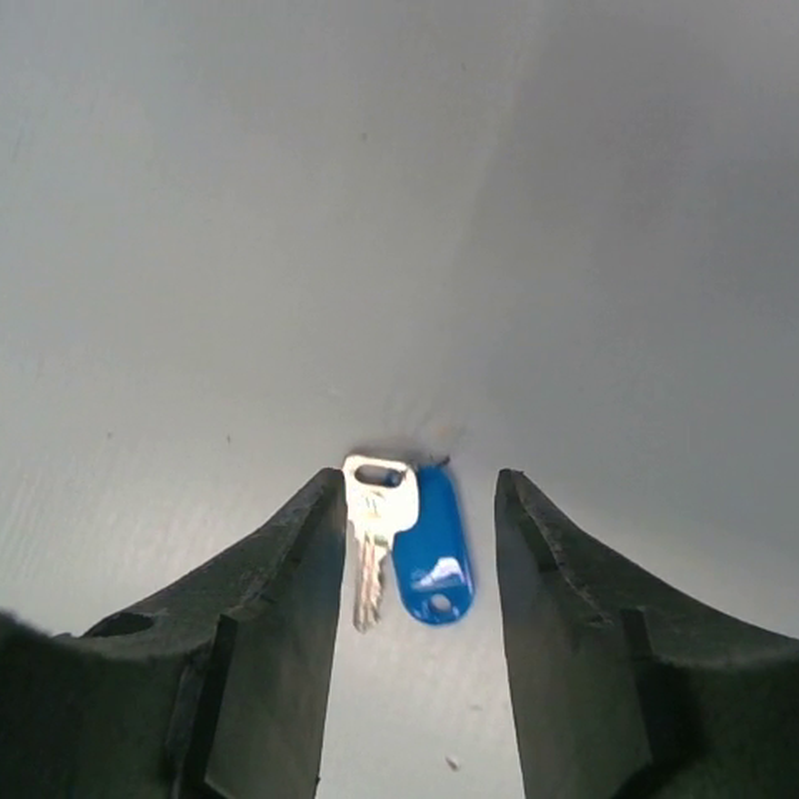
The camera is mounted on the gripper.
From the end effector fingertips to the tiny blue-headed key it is 6.3 cm.
